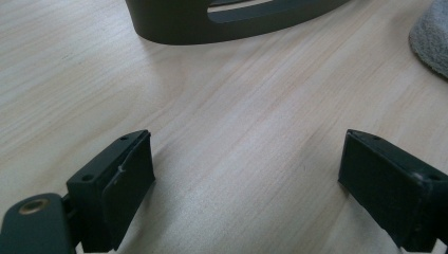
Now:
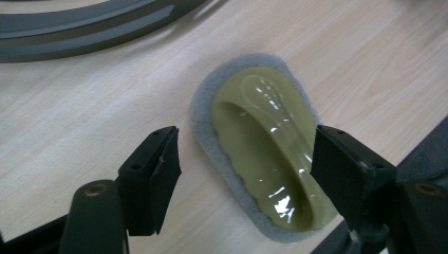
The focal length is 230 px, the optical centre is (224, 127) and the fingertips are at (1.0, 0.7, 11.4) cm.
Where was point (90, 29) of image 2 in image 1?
out of view
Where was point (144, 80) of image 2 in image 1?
[352, 39]
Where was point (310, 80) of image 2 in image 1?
out of view
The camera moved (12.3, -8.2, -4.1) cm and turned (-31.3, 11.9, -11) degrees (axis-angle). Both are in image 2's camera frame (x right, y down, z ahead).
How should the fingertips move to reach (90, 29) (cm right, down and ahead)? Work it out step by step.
Match in image 1: out of view, so can't triangulate
Depth by eye ≈ 11.8 cm
Right of the camera = (x - centre x) · depth / focal length = (90 - 224) · 11.8 / 230 = -6.9 cm
Down from the camera = (y - centre y) · depth / focal length = (29 - 127) · 11.8 / 230 = -5.0 cm
Offset = (right, down, depth) - fingertips = (-6.9, -5.0, 11.8) - (1.0, 0.7, 11.4) = (-7.9, -5.7, 0.4) cm
Is that point where the fingertips would close? no
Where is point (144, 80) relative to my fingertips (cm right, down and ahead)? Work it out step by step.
Match in image 1: (352, 39)
Lens distortion: small
Corrected for the turn = (352, 39) rotated by (31.3, -11.9, 11) degrees = (365, -103)
Disparity in x = 365 - 144 = 221 px
Pixels from centre = 365 - 224 = 141 px
Depth = (focal length · move right - pixels from centre · move ahead) / disparity = (230 · 12.3 - 141 · (-4.1)) / 221 = (2829 - (-578.1)) / 221 = 3407.1 / 221 = 15.4 cm
Right of the camera = (x - centre x) · depth / focal length = (144 - 224) · 15.4 / 230 = -5.4 cm
Down from the camera = (y - centre y) · depth / focal length = (80 - 127) · 15.4 / 230 = -3.1 cm
Offset = (right, down, depth) - fingertips = (-5.4, -3.1, 15.4) - (1.0, 0.7, 11.4) = (-6.4, -3.8, 4.0) cm
Is that point where the fingertips would close? no
